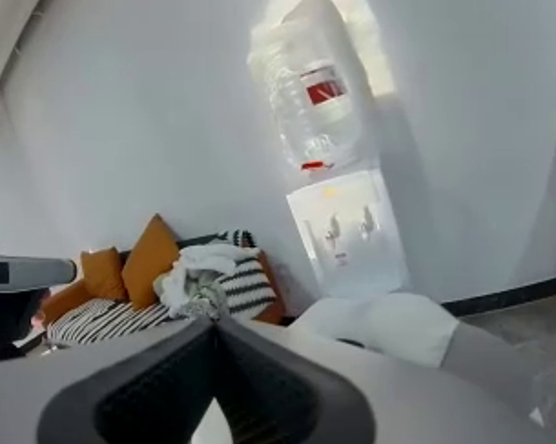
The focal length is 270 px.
**Can you estimate how far the point at x=133, y=279 is from the point at x=443, y=77? Measure in metres.**
1.81 m

**Is the gap between the camera and the point at x=113, y=292 smaller than 3 m? (yes/no)**
Yes

**Looking from the camera, how much further away is the point at x=46, y=131 than the seat located at x=412, y=324? Measure in metres.**
0.95 m

**If you measured straight from the point at x=137, y=179 to the seat located at x=412, y=324 with a ruler, what would you get? Measure in metres.**
1.51 m

**Range to the point at x=133, y=279? Measure in metres.**
1.51 m

**How far from the camera would you say the point at x=2, y=37 is? Measure in metres.**
1.28 m

